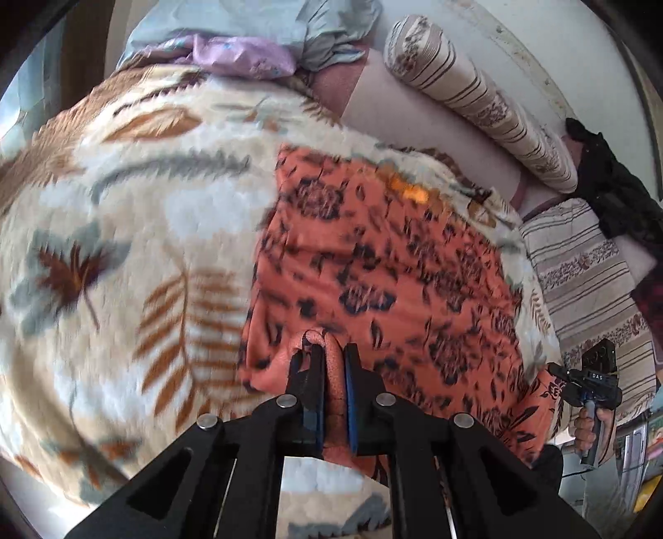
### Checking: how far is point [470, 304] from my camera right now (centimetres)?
37.2 centimetres

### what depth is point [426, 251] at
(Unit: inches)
14.2 inches

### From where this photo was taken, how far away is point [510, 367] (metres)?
0.342 metres

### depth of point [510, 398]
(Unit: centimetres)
30.5 centimetres

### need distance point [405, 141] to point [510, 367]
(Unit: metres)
0.563 metres

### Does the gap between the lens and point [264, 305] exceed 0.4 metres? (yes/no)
no

